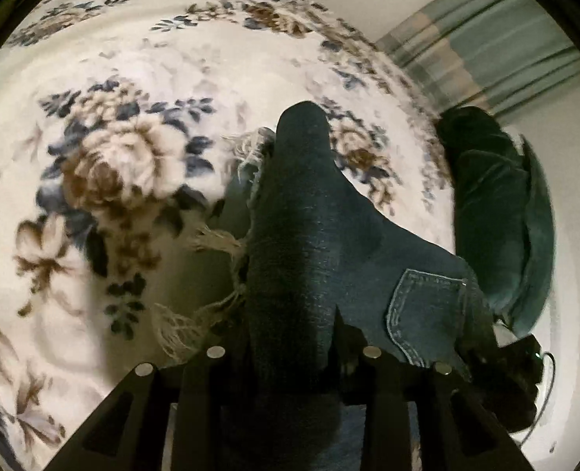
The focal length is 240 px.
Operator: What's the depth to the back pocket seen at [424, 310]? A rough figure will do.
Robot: Somewhere near 18 cm.
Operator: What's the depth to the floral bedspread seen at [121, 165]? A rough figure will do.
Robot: Somewhere near 16 cm.
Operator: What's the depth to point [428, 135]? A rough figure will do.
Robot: Somewhere near 63 cm.
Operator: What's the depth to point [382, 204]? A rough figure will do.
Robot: Somewhere near 36 cm.
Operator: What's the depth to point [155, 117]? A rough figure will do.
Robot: Somewhere near 19 cm.
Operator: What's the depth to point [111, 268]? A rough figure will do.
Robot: Somewhere near 13 cm.
